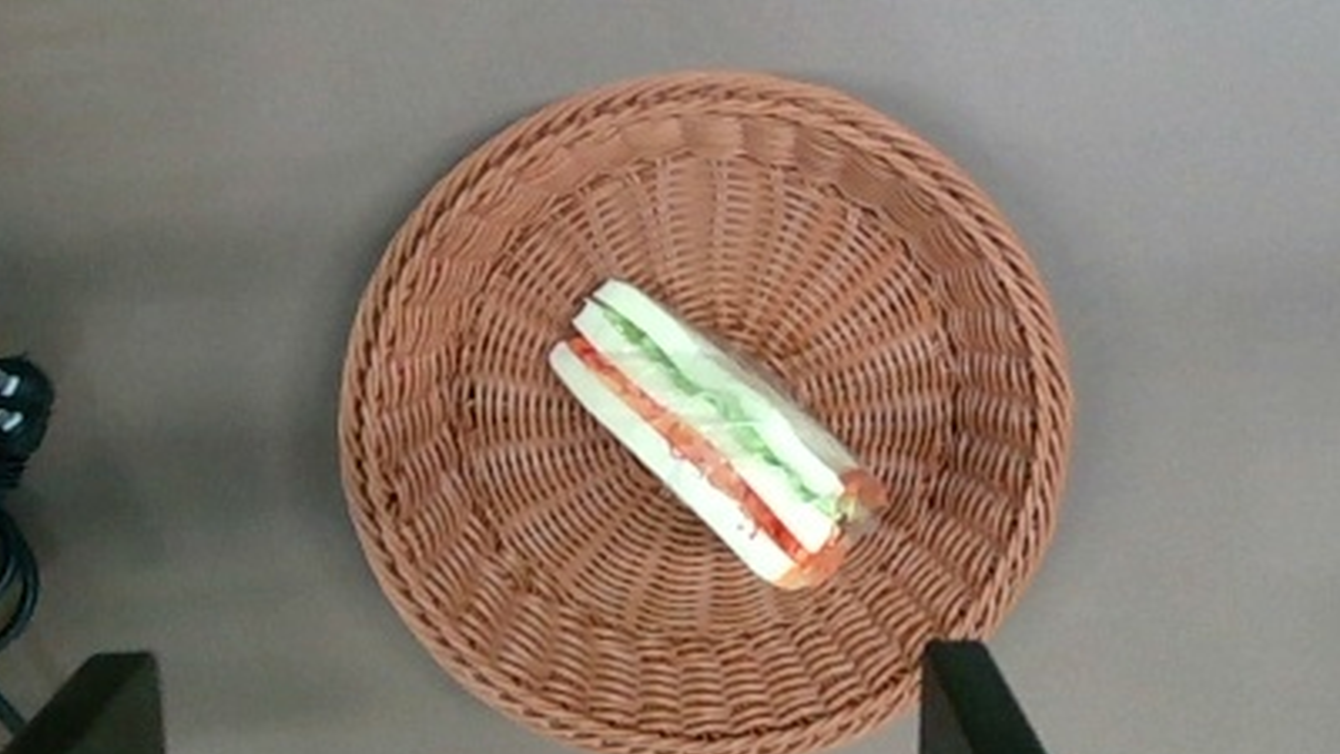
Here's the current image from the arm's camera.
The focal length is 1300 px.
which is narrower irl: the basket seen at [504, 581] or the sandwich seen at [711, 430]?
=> sandwich
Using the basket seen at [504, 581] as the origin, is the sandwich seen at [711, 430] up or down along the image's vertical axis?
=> up
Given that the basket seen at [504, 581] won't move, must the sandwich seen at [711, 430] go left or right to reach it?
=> left
